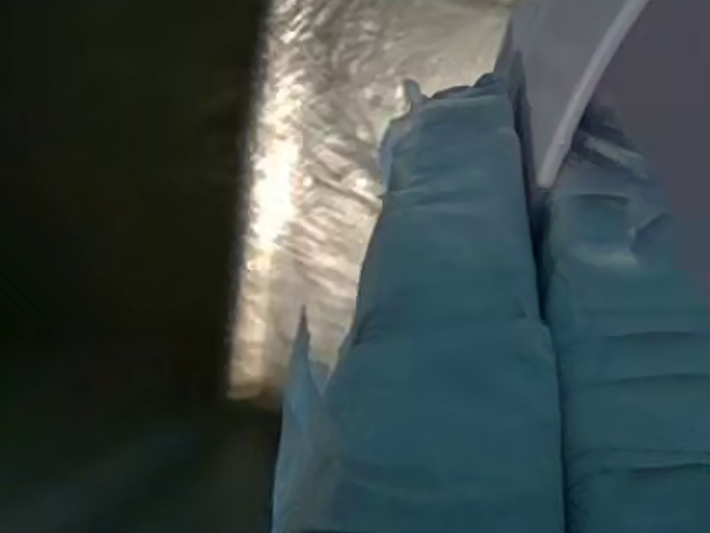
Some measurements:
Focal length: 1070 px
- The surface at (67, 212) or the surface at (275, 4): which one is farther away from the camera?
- the surface at (275, 4)
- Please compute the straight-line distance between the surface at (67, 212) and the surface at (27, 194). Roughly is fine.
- 25 mm
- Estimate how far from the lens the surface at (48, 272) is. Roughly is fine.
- 451 mm
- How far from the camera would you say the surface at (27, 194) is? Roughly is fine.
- 431 mm
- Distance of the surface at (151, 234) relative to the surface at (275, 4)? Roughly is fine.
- 132 mm
